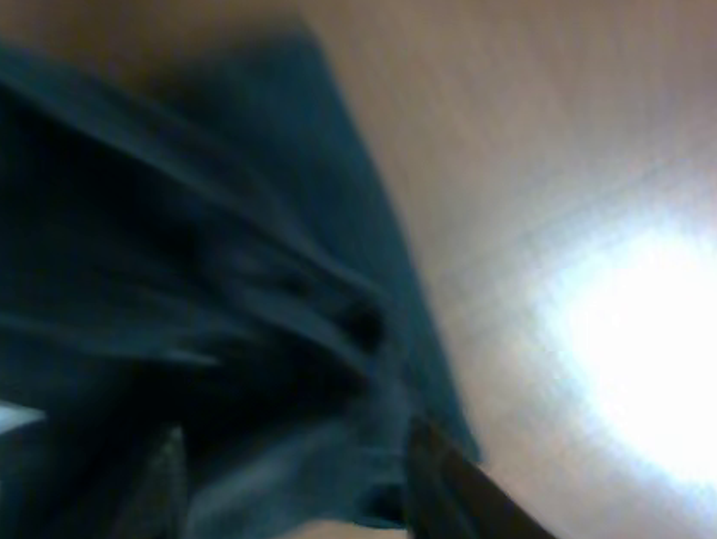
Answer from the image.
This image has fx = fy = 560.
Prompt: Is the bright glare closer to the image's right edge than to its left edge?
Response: yes

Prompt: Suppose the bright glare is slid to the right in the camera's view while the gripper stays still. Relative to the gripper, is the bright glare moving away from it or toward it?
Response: away from it

